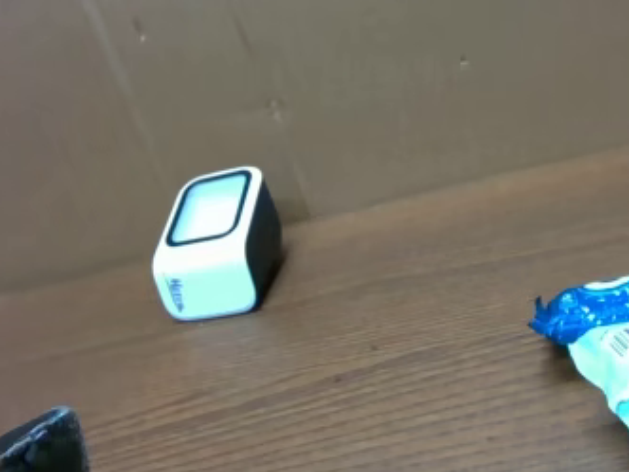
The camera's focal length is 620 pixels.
* **the point at (53, 57) rearward offset from the point at (251, 287):** 12.1 cm.
* **closest between the point at (317, 399) and the point at (209, 296):** The point at (317, 399).
* **sensor-to-point at (271, 8) distance:** 57.4 cm.
* **the point at (266, 6) range from camera:** 57.4 cm.
* **camera depth of the point at (269, 129):** 63.0 cm.
